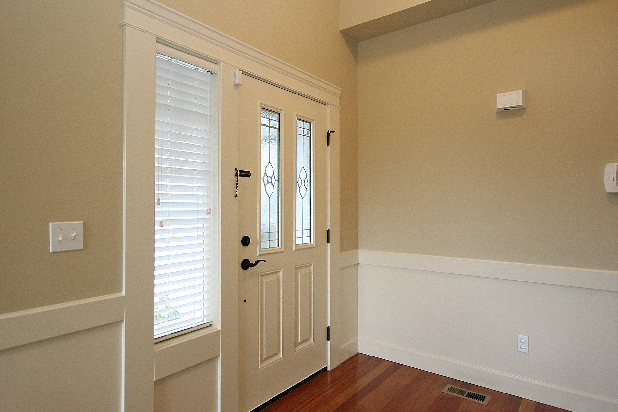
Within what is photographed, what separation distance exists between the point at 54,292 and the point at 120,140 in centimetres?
70

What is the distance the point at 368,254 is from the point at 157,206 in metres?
2.02

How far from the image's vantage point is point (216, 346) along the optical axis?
2176mm

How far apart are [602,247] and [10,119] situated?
126 inches

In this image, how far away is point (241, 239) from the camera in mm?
2378

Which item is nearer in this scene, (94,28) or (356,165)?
(94,28)

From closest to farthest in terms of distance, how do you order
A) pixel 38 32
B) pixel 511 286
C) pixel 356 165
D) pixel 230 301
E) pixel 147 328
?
1. pixel 38 32
2. pixel 147 328
3. pixel 230 301
4. pixel 511 286
5. pixel 356 165

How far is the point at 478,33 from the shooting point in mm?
2888

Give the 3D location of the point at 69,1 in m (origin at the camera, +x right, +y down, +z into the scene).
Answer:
(-1.00, -0.85, 1.59)

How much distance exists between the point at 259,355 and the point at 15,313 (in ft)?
4.69

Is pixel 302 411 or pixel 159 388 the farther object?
pixel 302 411

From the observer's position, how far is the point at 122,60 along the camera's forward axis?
1761 mm

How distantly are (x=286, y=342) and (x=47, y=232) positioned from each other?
5.57 ft

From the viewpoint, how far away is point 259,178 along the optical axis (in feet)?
8.19

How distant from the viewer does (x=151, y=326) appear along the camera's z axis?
6.12 feet

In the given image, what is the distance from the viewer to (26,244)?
4.85 feet

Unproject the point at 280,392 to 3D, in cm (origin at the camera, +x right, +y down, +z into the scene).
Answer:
(-20, 128, 268)

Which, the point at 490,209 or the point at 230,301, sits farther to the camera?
the point at 490,209

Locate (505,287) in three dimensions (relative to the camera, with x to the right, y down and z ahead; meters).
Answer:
(1.41, 0.58, 2.78)

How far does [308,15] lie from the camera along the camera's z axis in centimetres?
290

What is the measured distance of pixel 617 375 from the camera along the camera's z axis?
239 centimetres

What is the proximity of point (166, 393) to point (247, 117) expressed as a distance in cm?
160

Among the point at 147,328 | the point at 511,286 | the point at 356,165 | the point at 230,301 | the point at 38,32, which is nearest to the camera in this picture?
the point at 38,32
